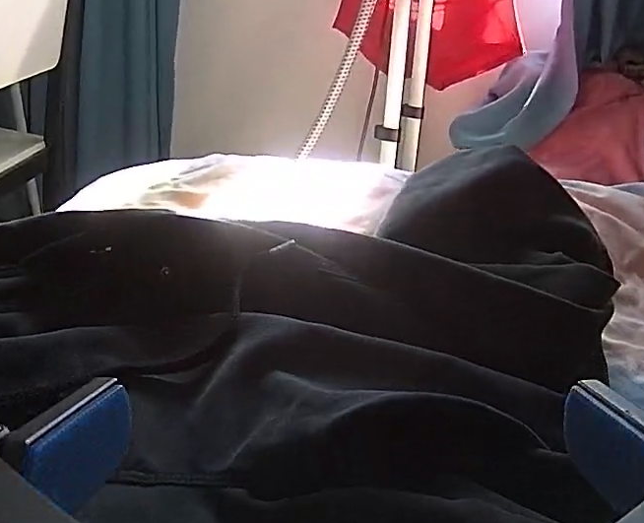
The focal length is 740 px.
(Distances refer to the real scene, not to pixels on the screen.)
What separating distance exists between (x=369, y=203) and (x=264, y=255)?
229mm

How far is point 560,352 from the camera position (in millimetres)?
513

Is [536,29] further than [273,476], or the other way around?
[536,29]

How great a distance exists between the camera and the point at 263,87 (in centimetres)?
199.7

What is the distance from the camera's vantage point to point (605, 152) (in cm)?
147.0

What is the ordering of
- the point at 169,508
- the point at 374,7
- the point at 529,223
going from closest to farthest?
the point at 169,508 → the point at 529,223 → the point at 374,7

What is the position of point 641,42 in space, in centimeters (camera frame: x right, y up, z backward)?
(80.5, 54.1, -167.1)

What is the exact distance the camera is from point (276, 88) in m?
1.992

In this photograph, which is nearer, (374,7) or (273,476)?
(273,476)

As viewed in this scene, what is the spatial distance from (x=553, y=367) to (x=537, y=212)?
0.165m

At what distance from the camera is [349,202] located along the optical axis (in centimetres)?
77.1

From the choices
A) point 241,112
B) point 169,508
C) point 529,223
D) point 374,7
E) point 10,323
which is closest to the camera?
point 169,508

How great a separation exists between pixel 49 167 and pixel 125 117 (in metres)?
0.361

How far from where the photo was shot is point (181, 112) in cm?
206.3

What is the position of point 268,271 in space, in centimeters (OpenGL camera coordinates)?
(-4.0, -0.8, -55.6)

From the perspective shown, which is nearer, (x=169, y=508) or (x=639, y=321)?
(x=169, y=508)

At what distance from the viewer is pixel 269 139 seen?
2057 millimetres

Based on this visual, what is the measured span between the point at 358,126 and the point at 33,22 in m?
0.816

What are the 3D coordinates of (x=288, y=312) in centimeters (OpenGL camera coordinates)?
(-2.5, -3.8, -54.3)

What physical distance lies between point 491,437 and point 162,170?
0.521 meters

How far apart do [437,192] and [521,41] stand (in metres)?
1.156

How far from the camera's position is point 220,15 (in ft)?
6.359

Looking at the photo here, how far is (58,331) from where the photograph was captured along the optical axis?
495 millimetres
